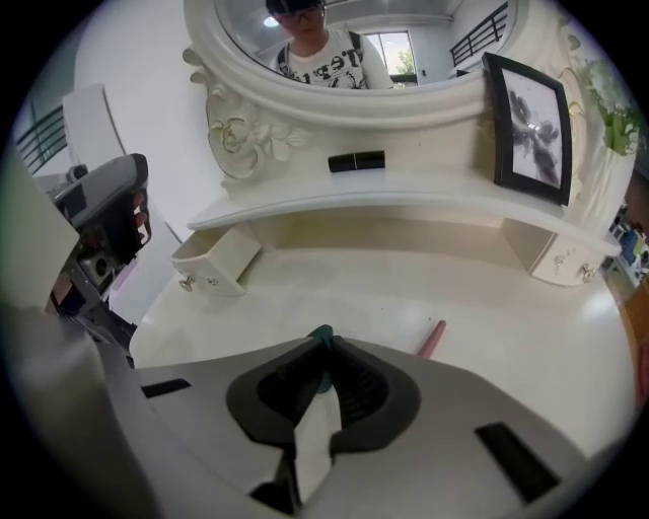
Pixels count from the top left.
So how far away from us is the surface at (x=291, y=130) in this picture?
Around 7.7 in
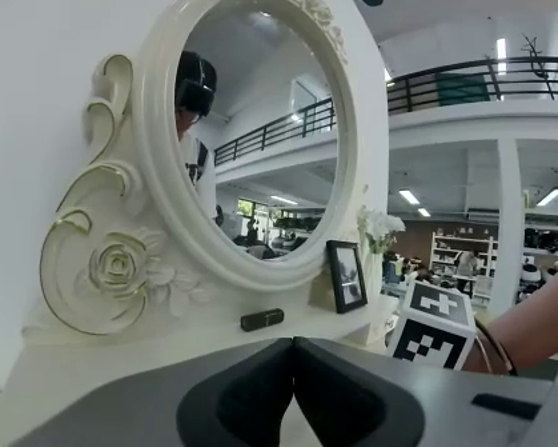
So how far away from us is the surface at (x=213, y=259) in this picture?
Around 10.4 in
